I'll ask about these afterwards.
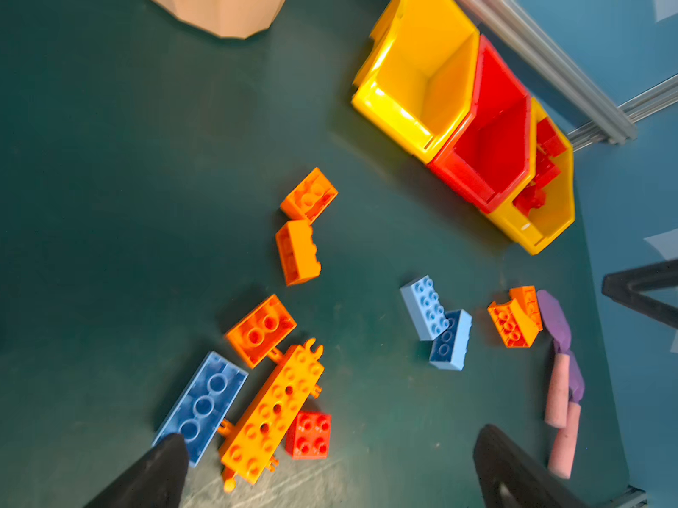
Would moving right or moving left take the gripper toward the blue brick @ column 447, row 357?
right

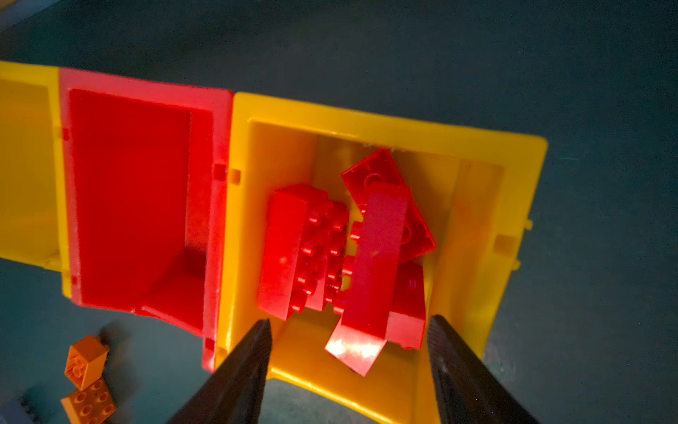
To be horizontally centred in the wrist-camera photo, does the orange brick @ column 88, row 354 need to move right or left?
right

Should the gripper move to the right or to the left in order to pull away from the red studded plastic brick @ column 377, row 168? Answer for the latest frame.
left

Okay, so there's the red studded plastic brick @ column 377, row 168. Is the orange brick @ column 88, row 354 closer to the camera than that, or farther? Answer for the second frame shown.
farther

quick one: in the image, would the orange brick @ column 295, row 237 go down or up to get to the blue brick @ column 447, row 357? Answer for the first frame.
down

